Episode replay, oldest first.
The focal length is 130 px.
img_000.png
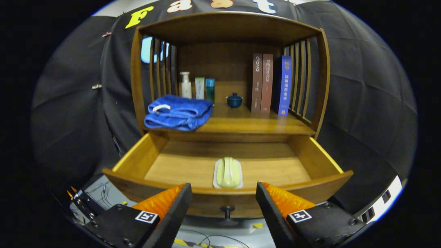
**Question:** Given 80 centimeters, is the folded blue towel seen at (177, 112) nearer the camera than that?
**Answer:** yes

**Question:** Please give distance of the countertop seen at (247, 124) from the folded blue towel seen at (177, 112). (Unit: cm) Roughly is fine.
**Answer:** Somewhere around 21 centimeters.

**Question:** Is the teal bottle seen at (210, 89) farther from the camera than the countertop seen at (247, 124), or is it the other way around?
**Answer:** The teal bottle is deeper.

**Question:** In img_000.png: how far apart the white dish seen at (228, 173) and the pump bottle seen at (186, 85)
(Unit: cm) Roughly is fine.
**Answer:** Close to 43 centimeters.

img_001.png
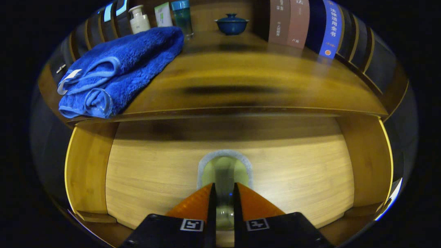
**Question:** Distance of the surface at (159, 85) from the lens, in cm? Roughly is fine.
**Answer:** Roughly 12 centimeters.

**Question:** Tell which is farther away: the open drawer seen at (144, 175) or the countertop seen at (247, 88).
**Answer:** The open drawer lies farther out.

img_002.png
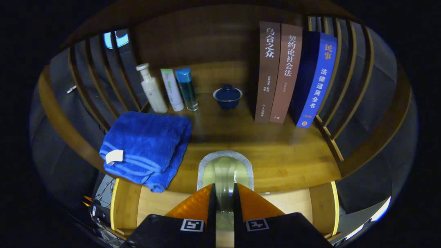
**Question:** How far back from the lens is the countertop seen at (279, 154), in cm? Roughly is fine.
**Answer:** I'd estimate 25 centimeters.

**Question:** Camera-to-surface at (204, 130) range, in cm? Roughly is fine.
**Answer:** Close to 32 centimeters.

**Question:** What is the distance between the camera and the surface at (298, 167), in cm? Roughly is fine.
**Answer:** Estimated at 22 centimeters.

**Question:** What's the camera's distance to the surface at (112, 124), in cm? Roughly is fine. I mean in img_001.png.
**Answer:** Roughly 22 centimeters from the viewpoint.

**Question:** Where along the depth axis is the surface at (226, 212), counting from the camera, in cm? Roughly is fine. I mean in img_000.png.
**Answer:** I'd say 19 centimeters.

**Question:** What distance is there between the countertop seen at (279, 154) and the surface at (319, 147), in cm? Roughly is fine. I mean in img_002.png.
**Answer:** About 11 centimeters, straight-line.

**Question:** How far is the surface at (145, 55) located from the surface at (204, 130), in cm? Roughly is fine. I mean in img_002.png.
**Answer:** Around 34 centimeters.

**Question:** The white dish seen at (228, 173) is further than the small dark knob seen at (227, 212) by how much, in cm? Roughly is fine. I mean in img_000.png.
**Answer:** 13 centimeters more distance.

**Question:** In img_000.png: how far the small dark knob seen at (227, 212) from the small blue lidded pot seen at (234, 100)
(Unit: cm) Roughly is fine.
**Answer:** Approximately 46 centimeters.

